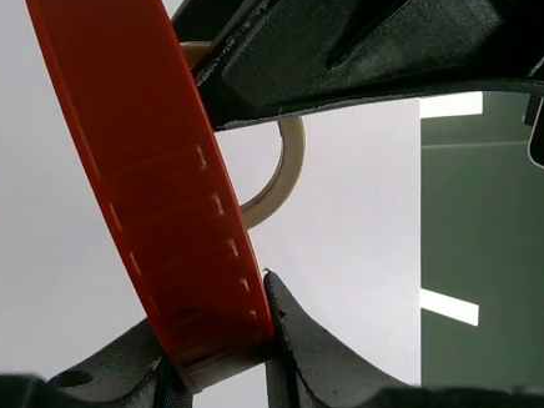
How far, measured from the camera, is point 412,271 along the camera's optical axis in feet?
2.85

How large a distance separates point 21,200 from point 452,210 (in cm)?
98.8

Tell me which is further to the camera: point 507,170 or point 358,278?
point 507,170

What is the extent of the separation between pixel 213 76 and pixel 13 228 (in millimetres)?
564

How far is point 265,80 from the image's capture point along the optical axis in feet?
0.38

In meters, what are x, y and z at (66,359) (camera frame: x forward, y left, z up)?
(0.618, 0.268, -0.204)

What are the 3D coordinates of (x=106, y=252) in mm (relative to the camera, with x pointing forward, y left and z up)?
(635, 219, -65)

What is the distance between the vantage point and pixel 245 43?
111 millimetres

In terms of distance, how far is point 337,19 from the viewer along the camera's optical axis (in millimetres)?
113

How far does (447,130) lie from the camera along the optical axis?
1.25 m

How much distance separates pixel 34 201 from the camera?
0.59 m

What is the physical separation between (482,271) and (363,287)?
1.955ft

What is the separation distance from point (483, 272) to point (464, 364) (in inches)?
9.93

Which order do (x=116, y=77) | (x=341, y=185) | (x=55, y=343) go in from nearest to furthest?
(x=116, y=77) → (x=55, y=343) → (x=341, y=185)

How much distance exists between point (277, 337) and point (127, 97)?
0.06 m

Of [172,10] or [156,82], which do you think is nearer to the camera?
[156,82]

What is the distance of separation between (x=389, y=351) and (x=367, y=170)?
0.32m

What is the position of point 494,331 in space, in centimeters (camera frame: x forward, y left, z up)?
(132.4, -59.1, -33.9)

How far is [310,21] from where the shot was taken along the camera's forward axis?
11.2 centimetres

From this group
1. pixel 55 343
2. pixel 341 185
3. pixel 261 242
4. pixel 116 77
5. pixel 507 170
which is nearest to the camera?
pixel 116 77

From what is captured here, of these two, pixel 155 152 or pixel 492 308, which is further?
pixel 492 308

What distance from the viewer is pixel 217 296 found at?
85 millimetres

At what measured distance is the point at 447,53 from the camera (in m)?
0.12
